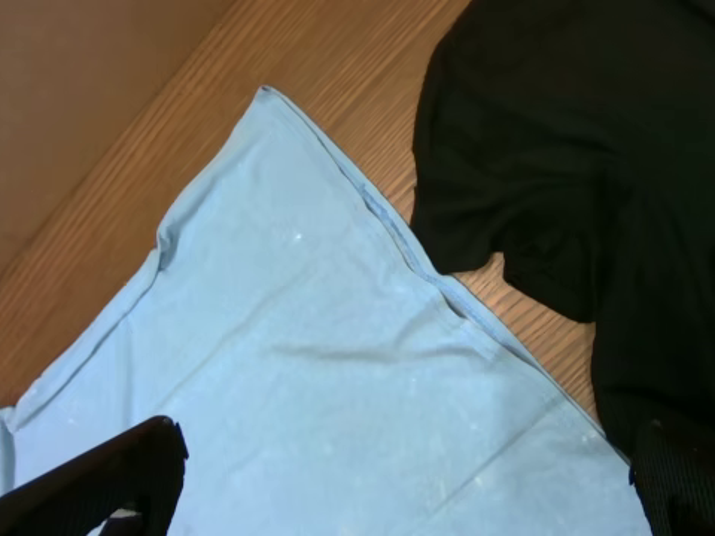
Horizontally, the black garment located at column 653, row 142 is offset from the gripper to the right.
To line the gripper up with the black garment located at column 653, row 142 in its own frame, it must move 0.3 inches up.
